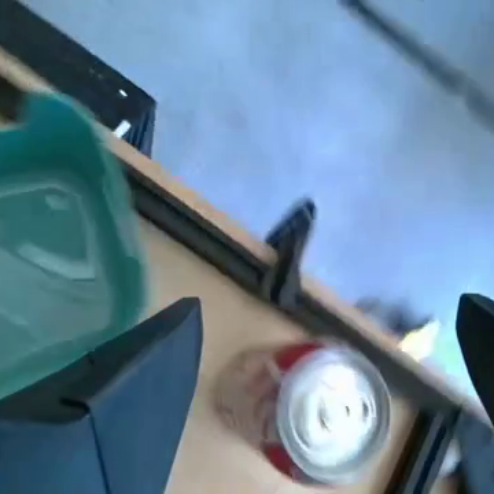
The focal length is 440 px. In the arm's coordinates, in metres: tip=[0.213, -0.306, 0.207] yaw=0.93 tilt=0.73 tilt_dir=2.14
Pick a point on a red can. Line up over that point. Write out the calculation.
Red can: pixel (313, 404)
Spot straight below the gripper: (215, 366)
Gap right in the image ~ 0.028 m
Gap up in the image ~ -0.022 m
Image right, in the arm's axes = (cos(yaw), sin(yaw)) = (cos(0.93), sin(0.93)) = (0.598, 0.802)
Image up, in the arm's axes = (-sin(yaw), cos(yaw)) = (-0.802, 0.598)
Move = gap right * image right + gap up * image up = 0.028 * (0.598, 0.802) + (-0.022) * (-0.802, 0.598) = (0.034, 0.009) m
New position = tip + move = (0.213, -0.306) + (0.034, 0.009) = (0.247, -0.297) m
Distance to move = sqrt(0.034**2 + 0.009**2) = 0.035 m
Lined up already (within 0.02 m)? 0.035 >= 0.02, so no
